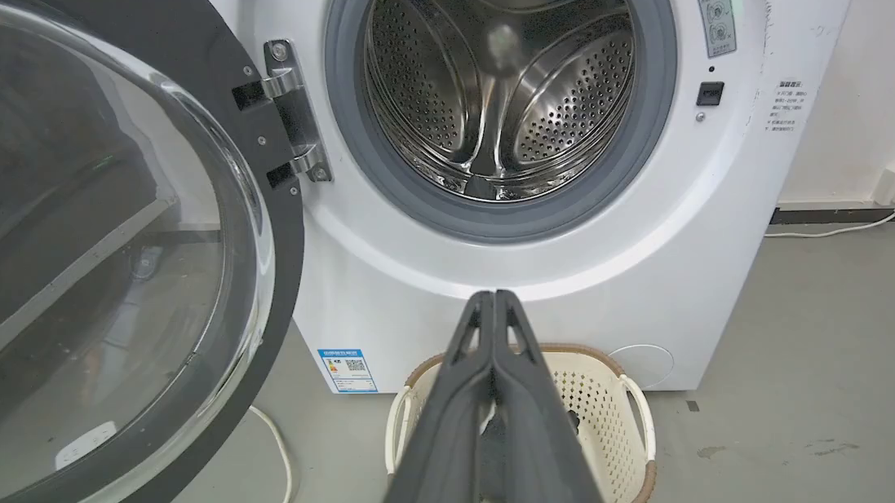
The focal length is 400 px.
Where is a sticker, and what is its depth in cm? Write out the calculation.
Pixel: (788, 111)
Endpoints: (781, 132), (797, 80)
Span in pixels = sqrt((797 - 781)**2 + (132 - 80)**2) = 54 px
Physical span ~ 4.7 cm
Depth = focal length * physical span / span in pixels = 400 * 4.7 / 54 = 34.8 cm
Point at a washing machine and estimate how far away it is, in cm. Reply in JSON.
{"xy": [328, 160], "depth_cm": 42.9}
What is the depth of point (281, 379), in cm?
73.8
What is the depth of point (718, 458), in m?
0.58
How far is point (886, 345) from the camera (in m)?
0.72
